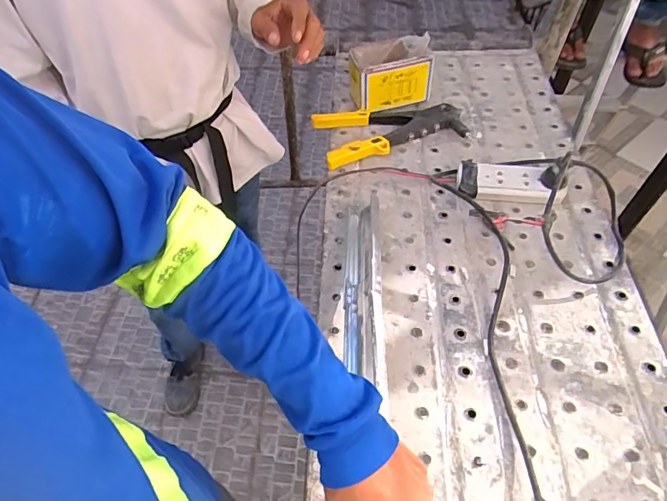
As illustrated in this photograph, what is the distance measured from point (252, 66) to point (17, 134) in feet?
8.663

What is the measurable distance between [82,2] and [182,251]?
446 mm

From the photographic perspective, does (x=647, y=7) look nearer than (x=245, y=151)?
No

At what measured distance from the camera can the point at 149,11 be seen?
61.6 centimetres

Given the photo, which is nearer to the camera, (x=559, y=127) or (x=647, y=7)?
(x=559, y=127)

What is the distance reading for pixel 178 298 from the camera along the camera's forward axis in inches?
13.56

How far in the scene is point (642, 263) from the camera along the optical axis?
5.982ft

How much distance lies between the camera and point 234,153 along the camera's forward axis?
874 mm

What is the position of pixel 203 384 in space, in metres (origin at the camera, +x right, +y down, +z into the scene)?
(-0.428, 0.441, 1.454)

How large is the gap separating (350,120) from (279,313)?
1.802ft

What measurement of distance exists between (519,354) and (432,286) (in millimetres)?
134

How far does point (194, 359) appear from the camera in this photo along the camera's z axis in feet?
4.588

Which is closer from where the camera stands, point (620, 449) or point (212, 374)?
point (620, 449)

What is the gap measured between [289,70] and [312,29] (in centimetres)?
47.2

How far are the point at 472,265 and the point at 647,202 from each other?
4.133ft

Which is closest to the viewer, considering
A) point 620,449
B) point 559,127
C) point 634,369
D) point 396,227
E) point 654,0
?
point 620,449

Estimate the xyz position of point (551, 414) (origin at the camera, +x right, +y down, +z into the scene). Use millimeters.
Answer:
(241, 182, 507)

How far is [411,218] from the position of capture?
69.0cm

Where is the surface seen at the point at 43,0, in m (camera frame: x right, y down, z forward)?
(-0.365, -0.314, 0.564)

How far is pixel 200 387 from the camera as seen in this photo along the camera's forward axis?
1.447m

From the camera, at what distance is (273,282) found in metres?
0.366

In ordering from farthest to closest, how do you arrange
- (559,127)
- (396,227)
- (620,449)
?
(559,127), (396,227), (620,449)

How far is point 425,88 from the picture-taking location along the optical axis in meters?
0.831
